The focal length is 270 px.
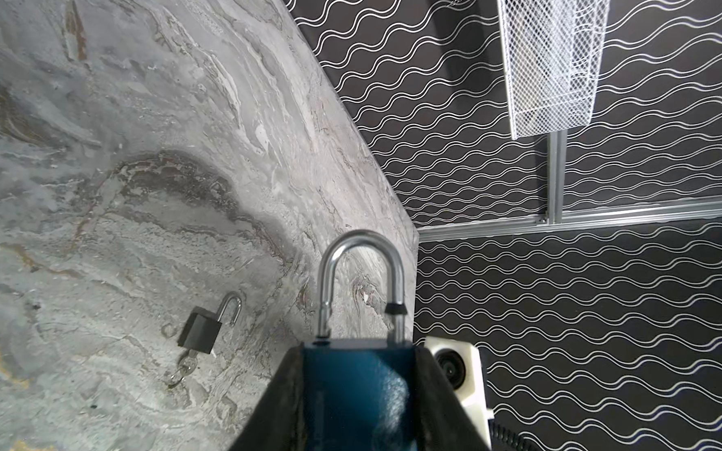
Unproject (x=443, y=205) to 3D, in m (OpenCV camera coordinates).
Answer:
(0.258, -0.063, 0.854)

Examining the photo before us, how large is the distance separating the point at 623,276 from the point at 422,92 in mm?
625

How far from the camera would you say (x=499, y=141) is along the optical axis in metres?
0.633

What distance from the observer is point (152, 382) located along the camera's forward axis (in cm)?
24.1

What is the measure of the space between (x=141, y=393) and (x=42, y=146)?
191mm

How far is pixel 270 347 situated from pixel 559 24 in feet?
1.752

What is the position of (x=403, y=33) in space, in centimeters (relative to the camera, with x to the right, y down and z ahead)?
(7.7, -32.9, 47.8)

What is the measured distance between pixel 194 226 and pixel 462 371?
0.268m

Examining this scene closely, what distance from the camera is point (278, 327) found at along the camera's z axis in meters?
0.365

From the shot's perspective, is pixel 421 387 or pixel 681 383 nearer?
pixel 421 387

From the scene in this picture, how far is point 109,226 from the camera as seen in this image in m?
0.219

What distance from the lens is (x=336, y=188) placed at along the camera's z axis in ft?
1.691

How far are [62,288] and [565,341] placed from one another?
0.847 m

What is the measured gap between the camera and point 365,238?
104 mm

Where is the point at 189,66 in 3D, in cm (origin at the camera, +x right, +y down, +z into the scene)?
(-18.5, -16.1, 28.4)

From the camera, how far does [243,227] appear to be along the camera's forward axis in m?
0.329

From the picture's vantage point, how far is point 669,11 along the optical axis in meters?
0.382

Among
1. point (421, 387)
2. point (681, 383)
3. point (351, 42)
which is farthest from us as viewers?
point (681, 383)

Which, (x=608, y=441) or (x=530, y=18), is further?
(x=608, y=441)

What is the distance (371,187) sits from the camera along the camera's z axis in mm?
647

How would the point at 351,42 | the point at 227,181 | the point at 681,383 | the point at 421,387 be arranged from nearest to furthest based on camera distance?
1. the point at 421,387
2. the point at 227,181
3. the point at 351,42
4. the point at 681,383

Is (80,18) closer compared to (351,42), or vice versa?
(80,18)

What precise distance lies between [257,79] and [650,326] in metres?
0.877
